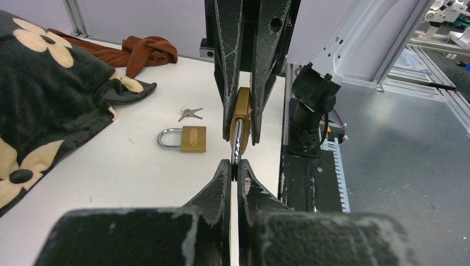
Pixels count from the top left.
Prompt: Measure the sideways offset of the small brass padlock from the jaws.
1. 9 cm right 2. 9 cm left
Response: 2

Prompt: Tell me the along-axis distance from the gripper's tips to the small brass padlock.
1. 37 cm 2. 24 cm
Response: 2

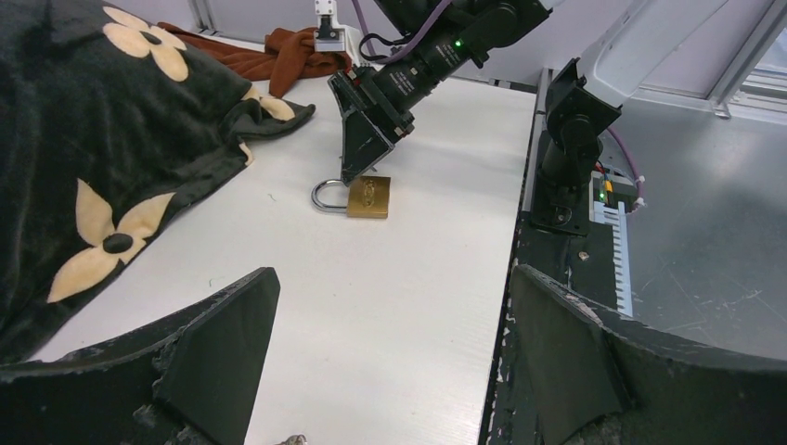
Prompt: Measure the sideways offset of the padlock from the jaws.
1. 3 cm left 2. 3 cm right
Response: 1

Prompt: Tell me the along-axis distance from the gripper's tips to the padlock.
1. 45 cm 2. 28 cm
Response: 2

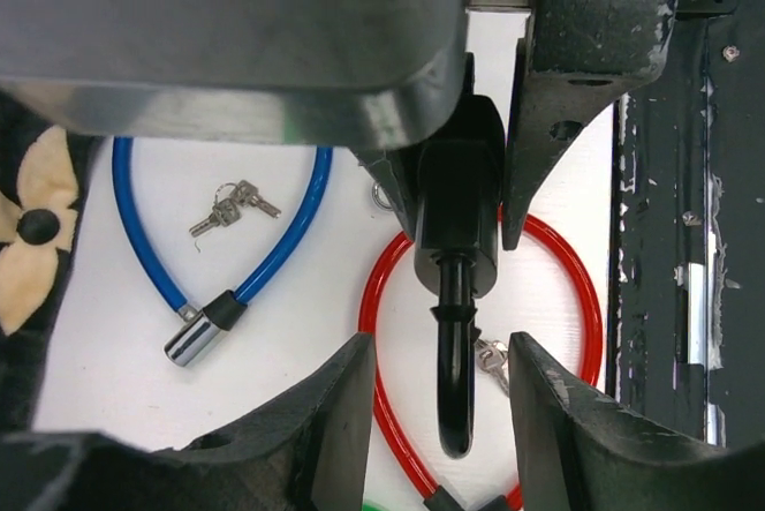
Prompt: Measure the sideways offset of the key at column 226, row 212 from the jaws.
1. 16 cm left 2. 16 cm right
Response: 1

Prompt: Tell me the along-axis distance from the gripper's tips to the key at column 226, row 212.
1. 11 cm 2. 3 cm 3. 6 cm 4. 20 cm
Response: 4

